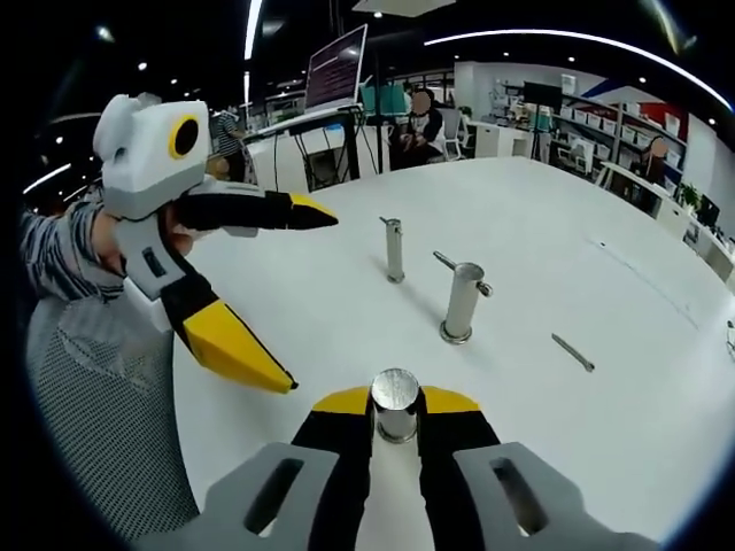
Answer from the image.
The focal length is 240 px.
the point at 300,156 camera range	65 inches
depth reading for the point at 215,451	4 inches
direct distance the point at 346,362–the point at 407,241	7 inches
